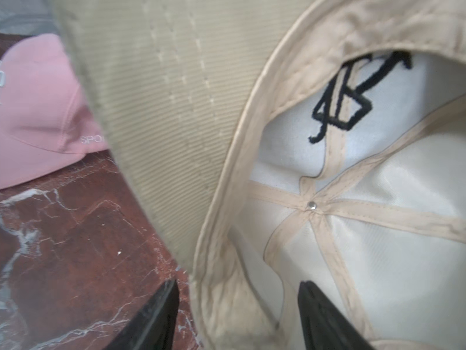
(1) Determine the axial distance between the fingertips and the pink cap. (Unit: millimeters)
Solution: 188
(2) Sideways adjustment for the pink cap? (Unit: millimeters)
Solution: left 268
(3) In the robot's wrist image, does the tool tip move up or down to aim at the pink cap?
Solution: up
